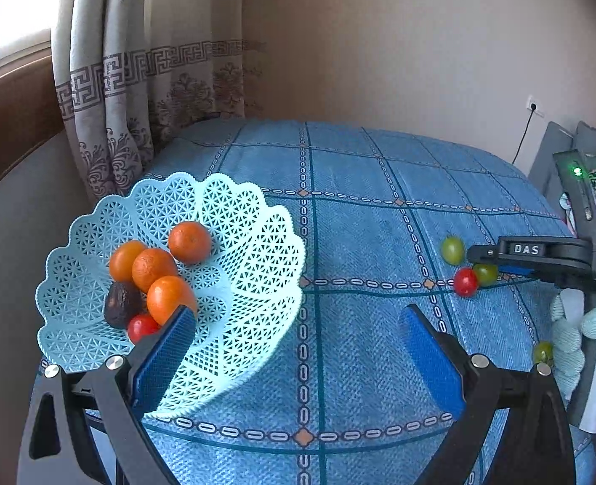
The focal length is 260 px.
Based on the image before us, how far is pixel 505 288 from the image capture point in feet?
0.754

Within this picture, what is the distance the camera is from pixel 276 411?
0.146 metres

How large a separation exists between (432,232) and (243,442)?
291 mm

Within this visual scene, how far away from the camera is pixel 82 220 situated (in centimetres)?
18.0

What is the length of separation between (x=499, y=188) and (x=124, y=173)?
2.007ft

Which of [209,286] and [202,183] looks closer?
[209,286]

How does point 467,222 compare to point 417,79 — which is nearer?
point 467,222

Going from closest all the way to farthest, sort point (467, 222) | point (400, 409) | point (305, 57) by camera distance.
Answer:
point (400, 409) → point (467, 222) → point (305, 57)

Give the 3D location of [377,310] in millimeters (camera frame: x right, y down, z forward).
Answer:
(68, 58, 210)

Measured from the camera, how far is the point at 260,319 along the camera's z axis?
0.173m

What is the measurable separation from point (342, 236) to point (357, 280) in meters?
0.058

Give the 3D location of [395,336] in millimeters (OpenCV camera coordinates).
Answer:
(80, 78, 195)

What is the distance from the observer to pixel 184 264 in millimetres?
221

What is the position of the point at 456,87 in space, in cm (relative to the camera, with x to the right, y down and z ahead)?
(75.2, -72.7, 89.5)

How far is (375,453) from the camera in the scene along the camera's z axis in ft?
0.416

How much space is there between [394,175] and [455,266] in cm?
17.8

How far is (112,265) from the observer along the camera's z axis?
180 mm

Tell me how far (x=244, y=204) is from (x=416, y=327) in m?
0.178

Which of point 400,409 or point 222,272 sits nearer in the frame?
point 400,409

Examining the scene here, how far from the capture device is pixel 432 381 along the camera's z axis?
0.252 ft

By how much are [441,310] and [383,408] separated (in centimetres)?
11.0

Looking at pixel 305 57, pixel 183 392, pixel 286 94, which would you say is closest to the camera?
pixel 183 392

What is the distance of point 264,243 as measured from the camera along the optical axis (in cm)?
21.3
